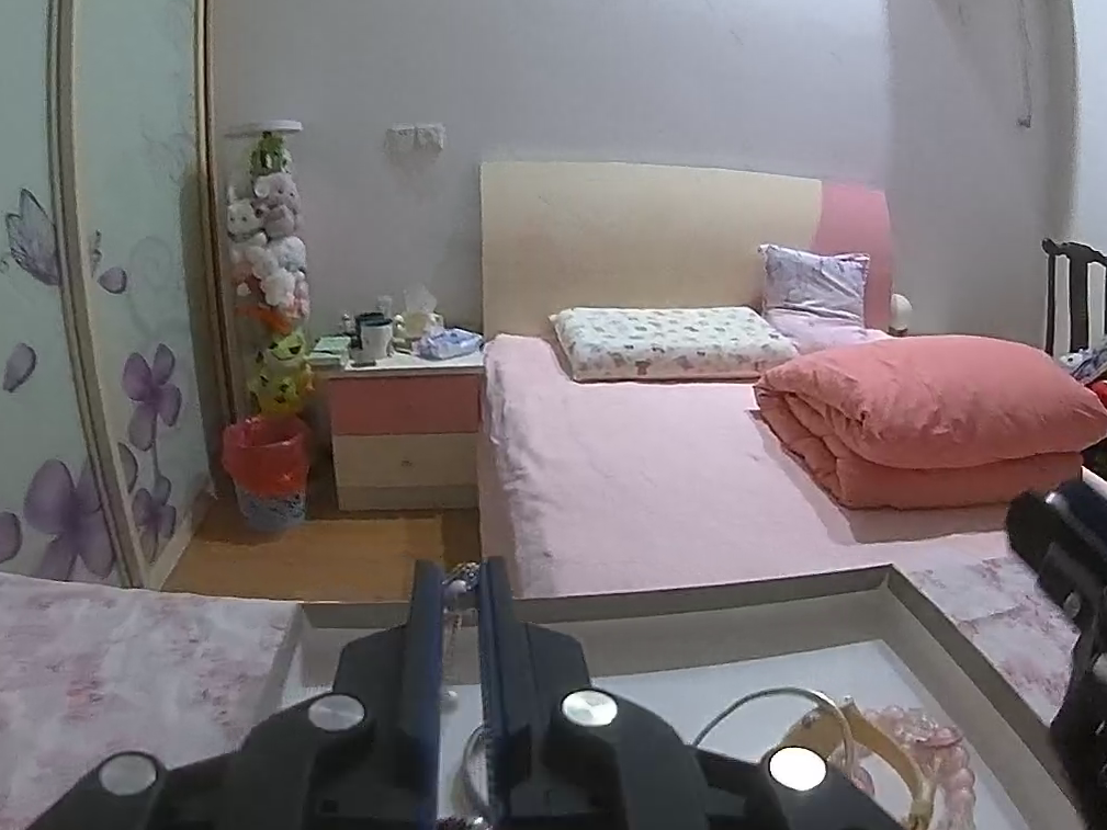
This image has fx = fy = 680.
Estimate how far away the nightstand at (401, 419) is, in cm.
199.6
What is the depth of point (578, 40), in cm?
187.1
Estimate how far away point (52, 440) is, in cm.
120.4
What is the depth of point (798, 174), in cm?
198.5
